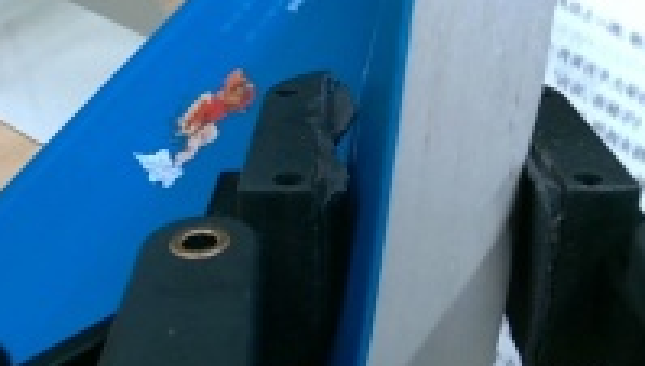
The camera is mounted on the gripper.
* **distance camera to point (273, 331) (centimetres):** 8.5
* **nearer to lens (point (390, 163) / point (118, 43)):** point (390, 163)
* **point (559, 173) distance from lens (centimetres):** 8.0
* **estimated depth of point (209, 221) (centimetres):** 8.1
* **point-to-point distance point (209, 221)–point (118, 43) (centimetres):** 30.0
